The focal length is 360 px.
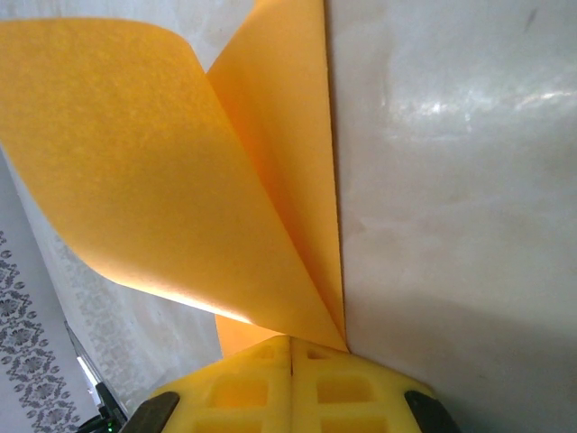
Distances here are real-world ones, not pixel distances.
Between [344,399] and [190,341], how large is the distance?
0.338 feet

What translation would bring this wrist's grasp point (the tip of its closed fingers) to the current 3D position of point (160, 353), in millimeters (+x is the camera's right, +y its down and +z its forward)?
(-76, 42, 113)

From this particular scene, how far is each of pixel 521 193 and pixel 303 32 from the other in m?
0.042

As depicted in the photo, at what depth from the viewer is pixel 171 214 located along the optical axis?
6.9 centimetres

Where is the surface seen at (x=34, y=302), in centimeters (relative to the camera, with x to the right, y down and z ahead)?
(-44.6, 14.4, 61.5)

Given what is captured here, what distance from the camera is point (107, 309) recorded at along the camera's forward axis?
0.290 meters

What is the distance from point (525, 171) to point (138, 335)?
0.802 ft

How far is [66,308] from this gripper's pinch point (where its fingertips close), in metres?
0.582

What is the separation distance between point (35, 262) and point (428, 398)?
2.350 ft

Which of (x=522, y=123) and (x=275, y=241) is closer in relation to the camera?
(x=522, y=123)

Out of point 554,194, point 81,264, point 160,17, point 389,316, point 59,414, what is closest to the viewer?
point 554,194

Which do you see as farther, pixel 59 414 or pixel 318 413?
pixel 59 414

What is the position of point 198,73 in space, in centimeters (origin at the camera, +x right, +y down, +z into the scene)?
(-1.7, -2.7, 6.6)

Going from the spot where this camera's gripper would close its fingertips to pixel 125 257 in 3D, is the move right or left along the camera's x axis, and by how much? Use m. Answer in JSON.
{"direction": "left", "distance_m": 0.033}

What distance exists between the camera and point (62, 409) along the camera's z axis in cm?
67.5

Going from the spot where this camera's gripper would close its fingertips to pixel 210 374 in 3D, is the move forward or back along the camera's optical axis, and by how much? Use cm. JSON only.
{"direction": "back", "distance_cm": 2.3}

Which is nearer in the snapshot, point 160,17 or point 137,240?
point 137,240

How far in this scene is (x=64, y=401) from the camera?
67.6 cm

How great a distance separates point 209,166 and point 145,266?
2.4cm

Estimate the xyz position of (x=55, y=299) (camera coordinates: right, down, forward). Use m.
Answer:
(-0.422, 0.142, 0.636)

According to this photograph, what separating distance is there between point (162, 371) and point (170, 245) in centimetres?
17.7

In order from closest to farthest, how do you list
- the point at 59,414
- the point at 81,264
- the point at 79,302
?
the point at 81,264 < the point at 79,302 < the point at 59,414

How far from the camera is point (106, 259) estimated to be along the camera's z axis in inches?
2.78

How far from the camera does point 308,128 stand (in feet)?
0.216

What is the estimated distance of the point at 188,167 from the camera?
67 mm

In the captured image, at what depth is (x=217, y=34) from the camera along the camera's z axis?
0.078 m

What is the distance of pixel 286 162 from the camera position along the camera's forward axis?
0.073 meters
